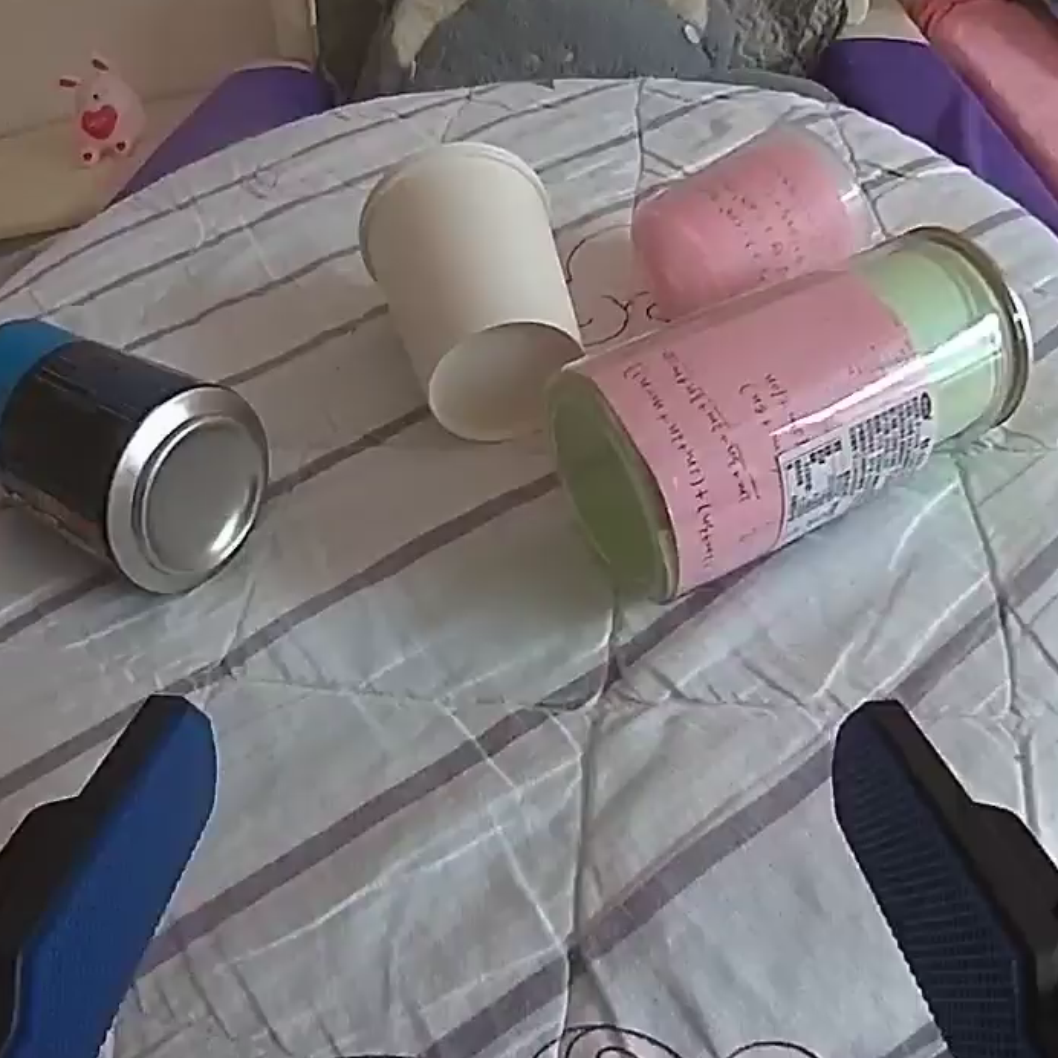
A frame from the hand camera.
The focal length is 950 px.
- Distance from camera: which is greater, the white paper cup at (456, 230) or the striped quilt?
- the white paper cup
- How wide is the white paper cup at (456, 230), for grasping purposes?
- roughly 0.059 m
- I'd like the distance from the camera to the pink cup at (778, 208).
- roughly 0.311 m
